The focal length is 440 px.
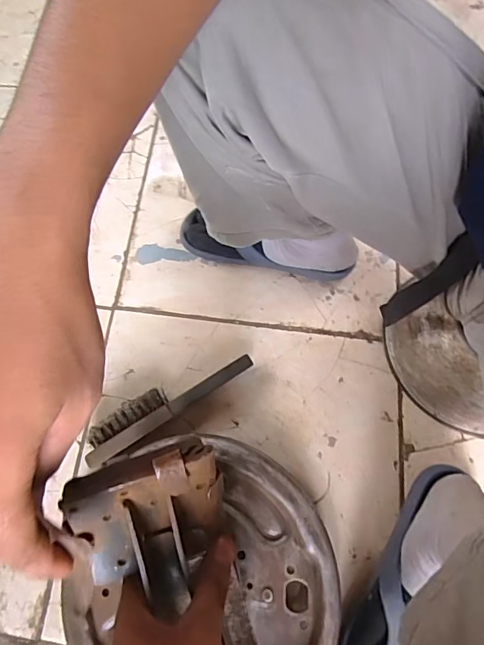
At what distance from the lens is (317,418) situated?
611 millimetres

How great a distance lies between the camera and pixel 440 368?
53.8cm

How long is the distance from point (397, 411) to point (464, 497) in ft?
0.442

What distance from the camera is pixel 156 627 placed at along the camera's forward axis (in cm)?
25.7

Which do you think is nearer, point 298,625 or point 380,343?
point 298,625

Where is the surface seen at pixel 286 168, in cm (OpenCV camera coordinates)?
(3.1, -11.2, 31.4)

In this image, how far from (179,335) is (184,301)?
2.02 inches

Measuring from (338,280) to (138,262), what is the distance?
11.79 inches

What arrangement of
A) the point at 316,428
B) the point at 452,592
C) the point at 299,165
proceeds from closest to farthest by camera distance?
the point at 299,165, the point at 452,592, the point at 316,428

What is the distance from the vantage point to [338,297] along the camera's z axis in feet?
2.158

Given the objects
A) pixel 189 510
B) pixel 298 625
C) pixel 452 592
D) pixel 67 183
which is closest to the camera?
pixel 67 183

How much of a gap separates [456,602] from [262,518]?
21.8cm

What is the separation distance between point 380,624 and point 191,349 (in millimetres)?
370

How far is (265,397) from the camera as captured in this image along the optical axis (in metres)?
0.615

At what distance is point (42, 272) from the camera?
0.164m

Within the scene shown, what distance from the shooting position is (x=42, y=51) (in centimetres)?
16.3

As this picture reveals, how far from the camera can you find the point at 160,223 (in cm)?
68.8

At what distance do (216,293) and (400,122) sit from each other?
39.4cm

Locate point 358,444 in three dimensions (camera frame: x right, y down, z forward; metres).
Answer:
(0.146, 0.152, 0.602)

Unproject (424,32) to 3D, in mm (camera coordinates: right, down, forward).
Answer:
(113, -182, 271)

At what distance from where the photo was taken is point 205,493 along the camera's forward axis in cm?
28.0

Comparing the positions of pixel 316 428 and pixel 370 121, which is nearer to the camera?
pixel 370 121

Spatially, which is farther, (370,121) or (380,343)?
(380,343)
